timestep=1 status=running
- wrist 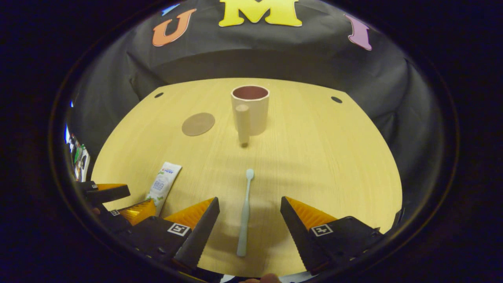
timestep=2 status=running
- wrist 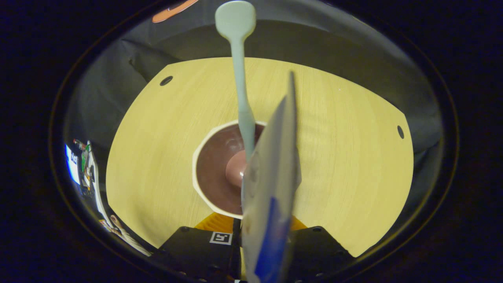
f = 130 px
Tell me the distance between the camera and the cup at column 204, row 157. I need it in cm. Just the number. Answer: 9.6
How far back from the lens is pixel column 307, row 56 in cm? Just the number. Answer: 23.2
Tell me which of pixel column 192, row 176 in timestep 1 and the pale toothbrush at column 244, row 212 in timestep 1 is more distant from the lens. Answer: pixel column 192, row 176 in timestep 1
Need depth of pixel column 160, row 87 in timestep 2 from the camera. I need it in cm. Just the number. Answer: 24.5
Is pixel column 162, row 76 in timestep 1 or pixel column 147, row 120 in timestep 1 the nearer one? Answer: pixel column 147, row 120 in timestep 1
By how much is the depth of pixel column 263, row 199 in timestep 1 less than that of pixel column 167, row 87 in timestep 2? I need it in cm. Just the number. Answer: 5.2
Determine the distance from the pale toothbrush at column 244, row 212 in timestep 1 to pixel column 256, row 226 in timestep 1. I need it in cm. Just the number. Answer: 3.2
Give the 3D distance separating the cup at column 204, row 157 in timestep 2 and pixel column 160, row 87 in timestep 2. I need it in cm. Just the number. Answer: 32.3
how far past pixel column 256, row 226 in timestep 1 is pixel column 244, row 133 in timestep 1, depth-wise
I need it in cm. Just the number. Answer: 6.7
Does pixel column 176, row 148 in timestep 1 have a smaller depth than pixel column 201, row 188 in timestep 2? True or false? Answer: false
